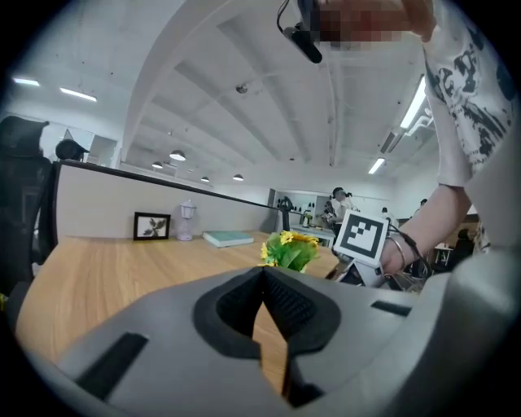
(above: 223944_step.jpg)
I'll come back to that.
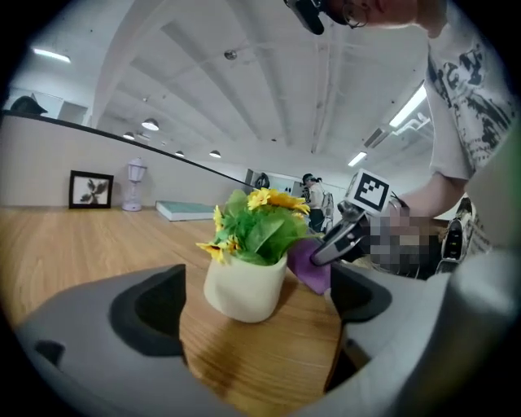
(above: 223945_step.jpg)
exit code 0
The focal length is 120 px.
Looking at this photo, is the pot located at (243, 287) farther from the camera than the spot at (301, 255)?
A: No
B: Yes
A

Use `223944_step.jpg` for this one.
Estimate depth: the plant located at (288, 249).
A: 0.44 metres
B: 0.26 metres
B

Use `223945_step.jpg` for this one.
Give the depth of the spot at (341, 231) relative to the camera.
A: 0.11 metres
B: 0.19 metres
B

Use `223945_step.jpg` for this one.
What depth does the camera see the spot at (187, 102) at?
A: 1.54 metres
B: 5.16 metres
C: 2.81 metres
C

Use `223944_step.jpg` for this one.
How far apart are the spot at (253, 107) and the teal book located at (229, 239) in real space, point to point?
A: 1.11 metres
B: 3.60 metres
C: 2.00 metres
B

